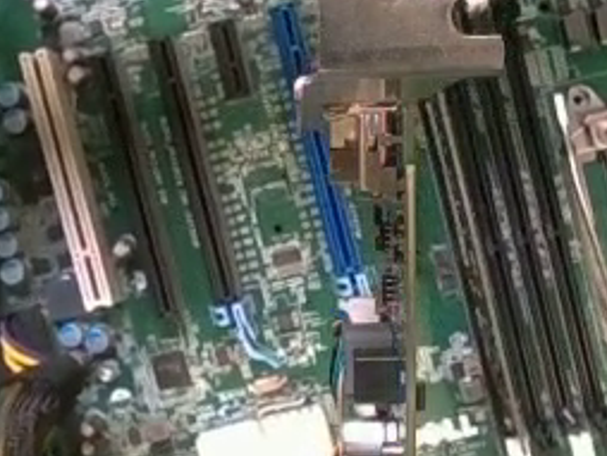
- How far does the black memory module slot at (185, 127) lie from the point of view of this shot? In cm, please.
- roughly 30.4 centimeters
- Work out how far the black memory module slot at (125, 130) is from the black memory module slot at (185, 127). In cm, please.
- roughly 2.0 centimeters
